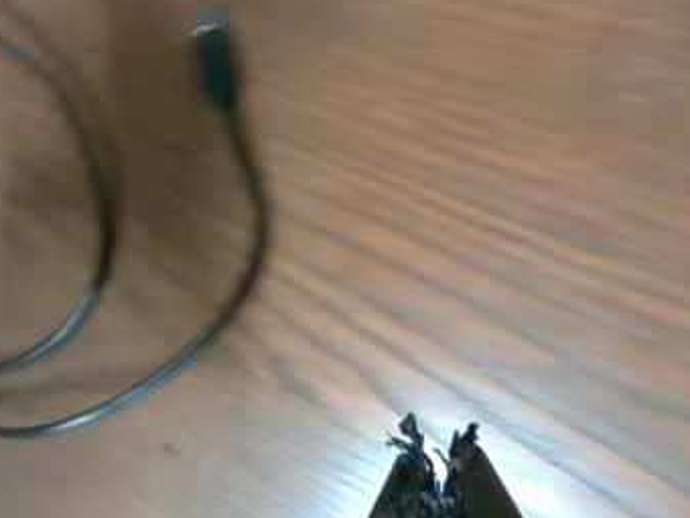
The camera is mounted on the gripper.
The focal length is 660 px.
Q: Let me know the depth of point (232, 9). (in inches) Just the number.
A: 11
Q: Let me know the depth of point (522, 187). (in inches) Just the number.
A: 9
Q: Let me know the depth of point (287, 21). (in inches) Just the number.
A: 11
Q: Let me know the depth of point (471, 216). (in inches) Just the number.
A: 9
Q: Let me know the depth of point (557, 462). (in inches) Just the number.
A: 8
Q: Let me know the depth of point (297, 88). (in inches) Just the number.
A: 10
